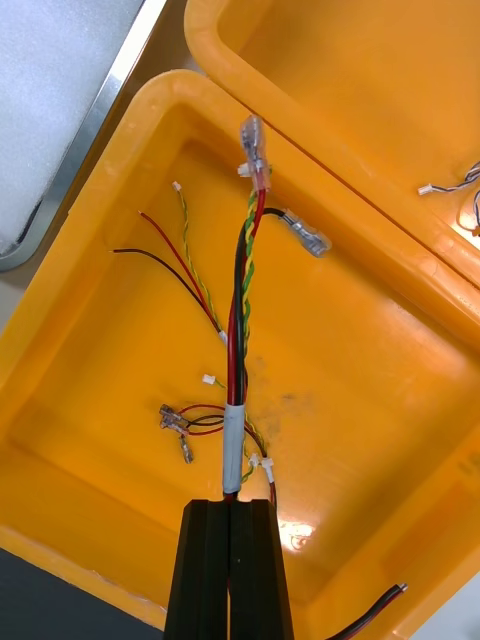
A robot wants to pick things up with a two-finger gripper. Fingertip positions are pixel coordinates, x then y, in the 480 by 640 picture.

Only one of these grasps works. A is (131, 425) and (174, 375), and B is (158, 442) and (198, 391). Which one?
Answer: B

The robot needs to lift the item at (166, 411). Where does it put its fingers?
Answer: [[165, 432], [190, 401]]

